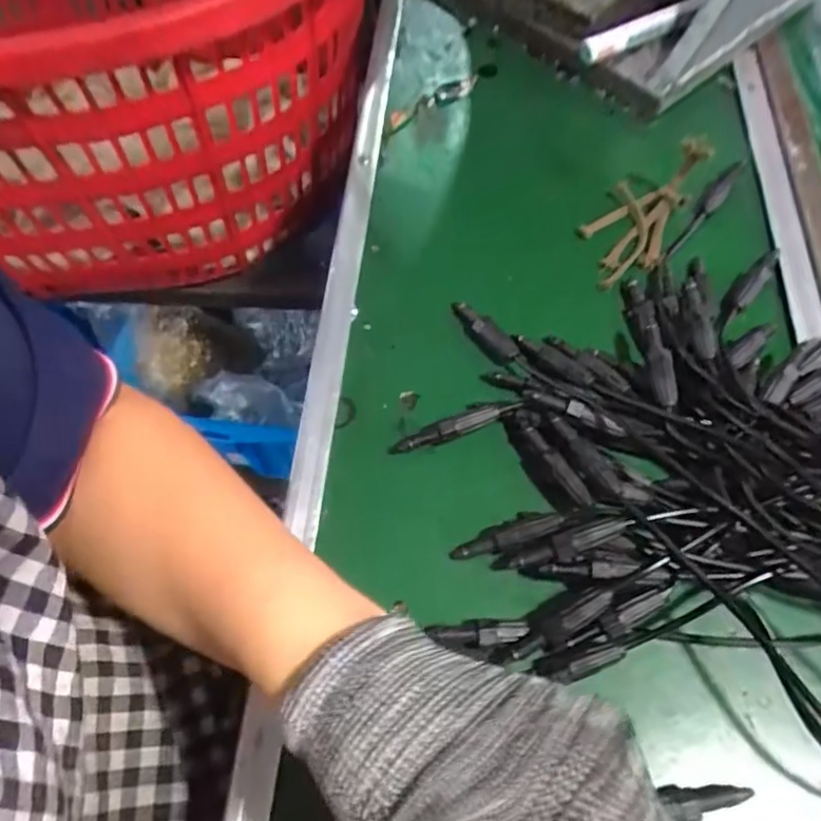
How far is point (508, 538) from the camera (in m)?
0.30
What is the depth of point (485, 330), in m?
0.36
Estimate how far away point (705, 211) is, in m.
0.41
